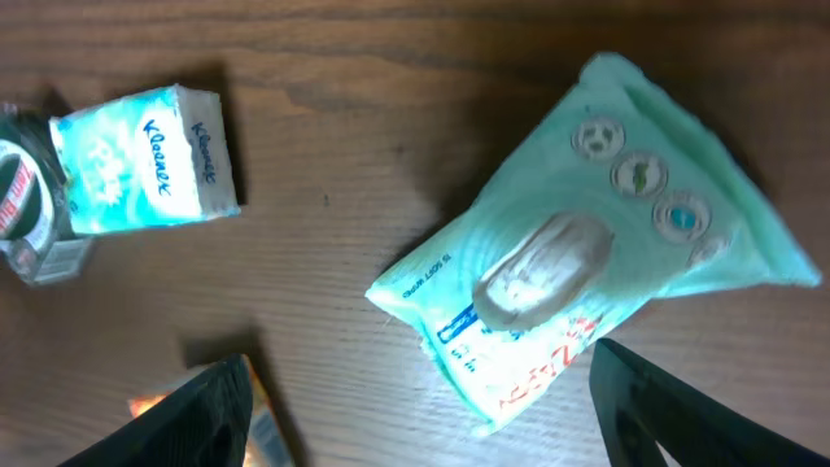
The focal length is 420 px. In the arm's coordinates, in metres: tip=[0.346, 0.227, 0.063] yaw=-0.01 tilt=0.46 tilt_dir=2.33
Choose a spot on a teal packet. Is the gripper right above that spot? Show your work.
Teal packet: pixel (617, 218)
Where the gripper would land: (452, 330)
Gap right in the picture ≈ 0.047 m
Gap up in the picture ≈ 0.036 m
Picture right, in the arm's axes = (cos(yaw), sin(yaw)) = (cos(-0.01), sin(-0.01)) = (1.000, -0.010)
Picture up, in the arm's axes = (-sin(yaw), cos(yaw)) = (0.010, 1.000)
Move = gap right * picture right + gap up * picture up = 0.047 * (1.000, -0.010) + 0.036 * (0.010, 1.000) = (0.047, 0.036) m
New position = tip + move = (0.346, 0.227) + (0.047, 0.036) = (0.393, 0.263) m
Length of the move = sqrt(0.047^2 + 0.036^2) = 0.059 m
Lined up (within 0.02 m)? 0.059 >= 0.02, so no
